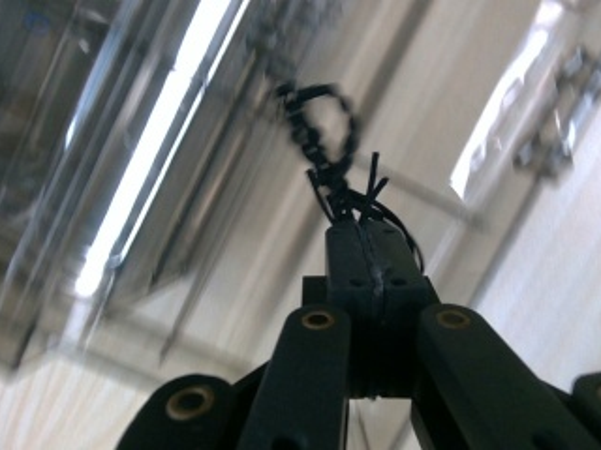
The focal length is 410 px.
> Please give distance of the spot at x=213, y=42 from the spot at x=115, y=315. In centimetres, please. No need to be exact. Format: JSON
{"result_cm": 14}
> Please give distance of the spot at x=491, y=79 from the spot at x=299, y=244. In centimetres, please. No need to be exact. Format: JSON
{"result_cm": 12}
> Please give distance of the spot at x=365, y=267 from the spot at x=258, y=180. In centimetres, please. No need to be exact. Format: JSON
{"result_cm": 11}
